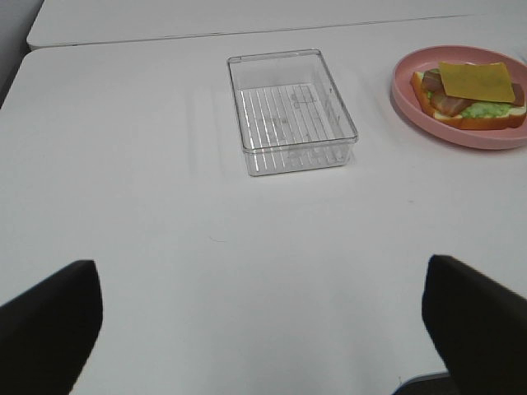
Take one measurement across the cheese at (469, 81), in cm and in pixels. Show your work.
Physical size ≈ 9.1 cm
Edge pixels: (442, 81), (510, 82)
Size in pixels = √((510 − 442)² + (82 − 81)²) = 68 px
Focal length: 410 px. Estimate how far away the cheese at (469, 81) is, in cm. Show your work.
Depth = focal length × physical size / size in pixels = 410 × 9.1 / 68 = 54.9 cm
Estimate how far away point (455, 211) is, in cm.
44.5
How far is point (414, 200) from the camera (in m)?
0.46
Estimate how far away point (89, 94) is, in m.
0.58
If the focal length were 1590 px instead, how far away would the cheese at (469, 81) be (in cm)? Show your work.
Depth = focal length × physical size / size in pixels = 1590 × 9.1 / 68 = 212.8 cm
